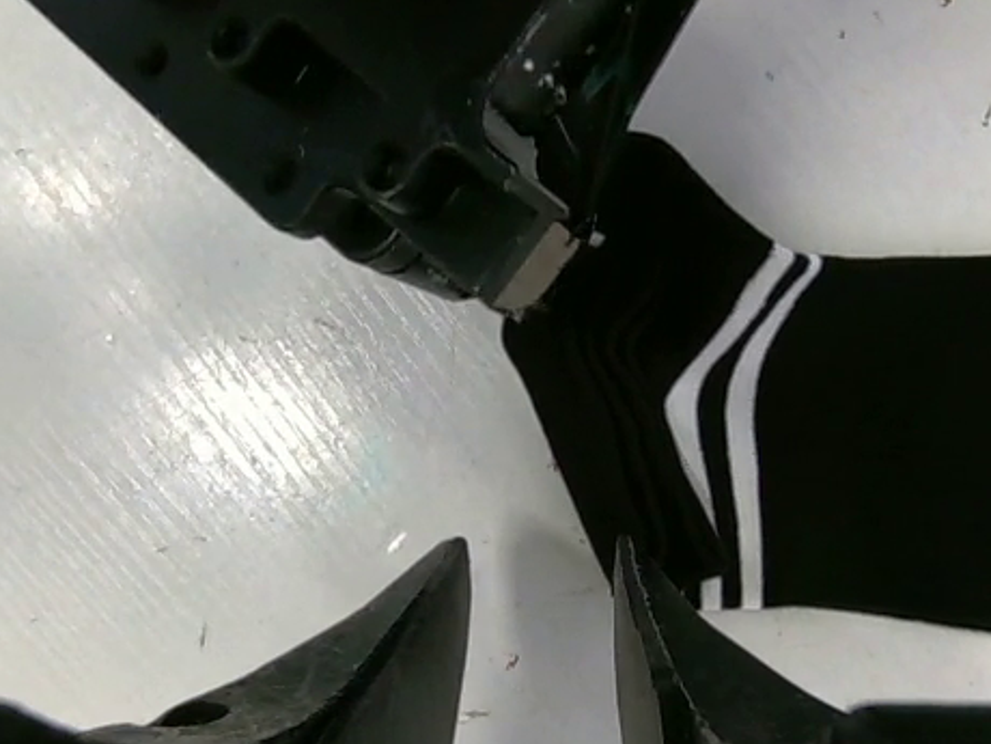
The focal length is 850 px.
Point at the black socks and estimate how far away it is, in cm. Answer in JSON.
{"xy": [961, 443], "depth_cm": 18.0}
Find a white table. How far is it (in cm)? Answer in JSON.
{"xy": [121, 313], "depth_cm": 17.2}
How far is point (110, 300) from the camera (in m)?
0.172
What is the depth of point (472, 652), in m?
0.180
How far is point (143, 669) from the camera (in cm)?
17.7
